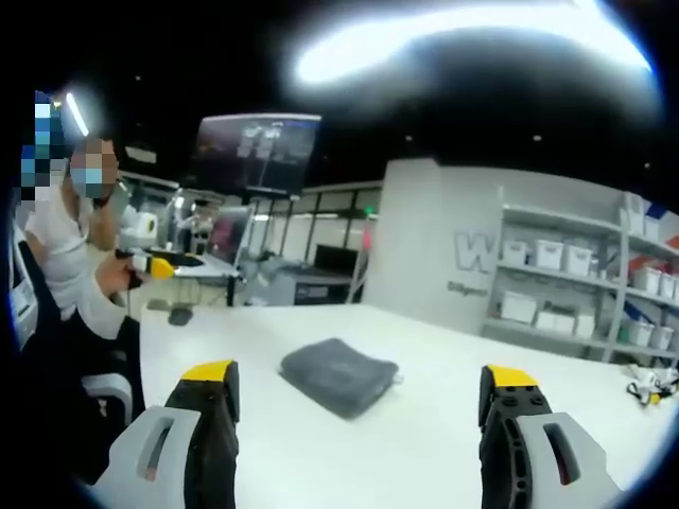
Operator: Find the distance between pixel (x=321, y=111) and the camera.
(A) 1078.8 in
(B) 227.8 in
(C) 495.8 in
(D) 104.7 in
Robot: D
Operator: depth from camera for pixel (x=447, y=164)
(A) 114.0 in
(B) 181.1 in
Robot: A
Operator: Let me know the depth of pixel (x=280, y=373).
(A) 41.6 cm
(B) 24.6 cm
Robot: A
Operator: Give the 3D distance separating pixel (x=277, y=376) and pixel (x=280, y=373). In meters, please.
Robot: 0.015 m
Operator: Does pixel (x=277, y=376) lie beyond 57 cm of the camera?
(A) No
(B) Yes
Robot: A
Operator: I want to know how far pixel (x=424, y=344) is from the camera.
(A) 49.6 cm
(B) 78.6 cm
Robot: B
